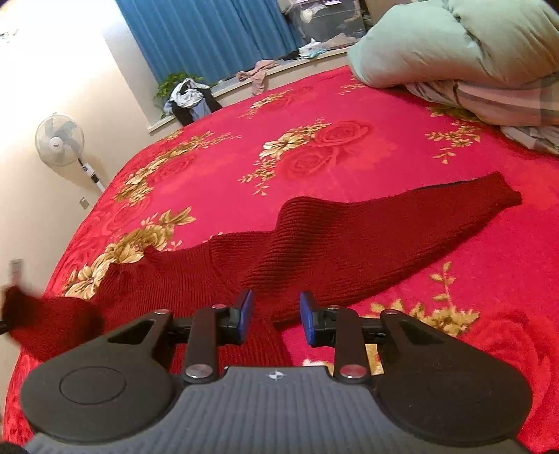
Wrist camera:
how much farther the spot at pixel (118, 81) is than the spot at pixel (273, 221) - 103.7 centimetres
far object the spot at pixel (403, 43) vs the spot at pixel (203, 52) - the spot at pixel (203, 52)
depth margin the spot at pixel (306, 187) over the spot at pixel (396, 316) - 40.5 centimetres
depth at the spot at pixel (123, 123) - 168.7 centimetres
